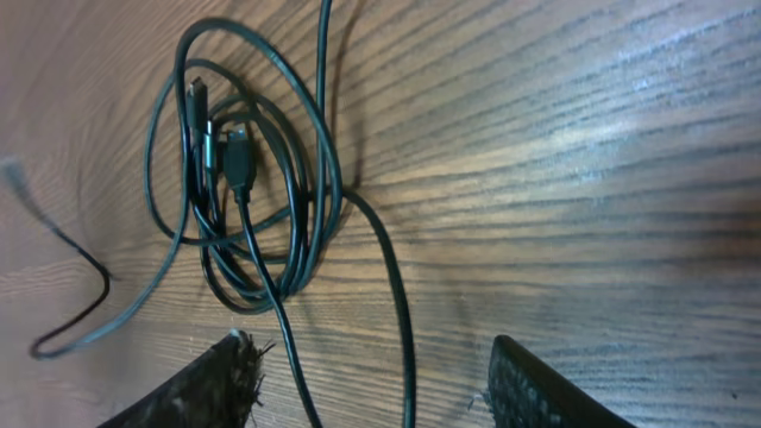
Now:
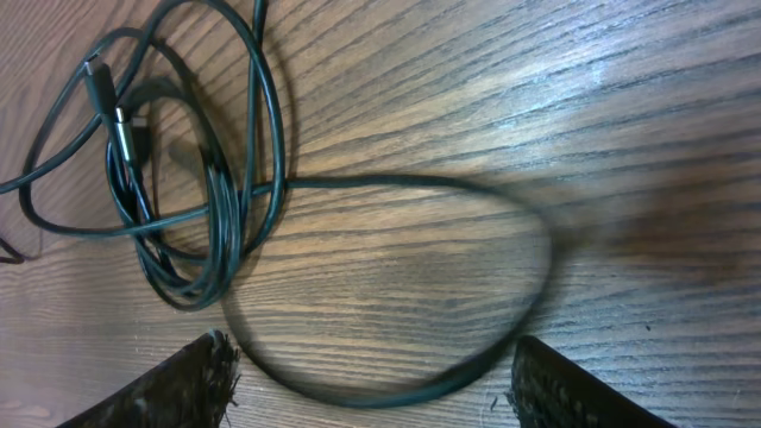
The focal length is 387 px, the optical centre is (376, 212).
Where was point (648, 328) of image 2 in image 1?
[734, 396]
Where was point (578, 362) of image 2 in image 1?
[651, 419]
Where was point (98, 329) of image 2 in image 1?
[155, 327]
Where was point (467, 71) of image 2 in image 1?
[555, 123]
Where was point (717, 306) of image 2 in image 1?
out of view
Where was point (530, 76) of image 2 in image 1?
[621, 133]
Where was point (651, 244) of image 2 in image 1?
[742, 310]
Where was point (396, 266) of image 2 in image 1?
[463, 302]
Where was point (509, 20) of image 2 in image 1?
[602, 78]
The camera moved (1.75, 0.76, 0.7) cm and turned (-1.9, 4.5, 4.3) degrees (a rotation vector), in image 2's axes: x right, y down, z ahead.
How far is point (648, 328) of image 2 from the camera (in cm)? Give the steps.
Same point in image 1: (734, 396)
Lens distortion: small
With the camera's turn undone = (734, 396) rotated by (1.9, -4.5, -4.3) degrees = (688, 345)
Shift in x = 688 - 648 = 40 px
Pixels from centre = 688 - 376 = 312 px
Depth = (focal length · move right - pixels from centre · move ahead) / shift = (387 · 1.75 - 312 · 0.7) / 40 = (677.25 - 218.4) / 40 = 458.85 / 40 = 11.5 cm
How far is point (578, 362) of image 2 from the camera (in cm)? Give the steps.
Same point in image 1: (651, 419)
Lens distortion: small
With the camera's turn undone = (651, 419) rotated by (1.9, -4.5, -4.3) degrees = (617, 374)
Shift in x = 617 - 578 = 39 px
Pixels from centre = 617 - 376 = 241 px
Depth = (focal length · move right - pixels from centre · move ahead) / shift = (387 · 1.75 - 241 · 0.7) / 39 = (677.25 - 168.7) / 39 = 508.55 / 39 = 13.0 cm
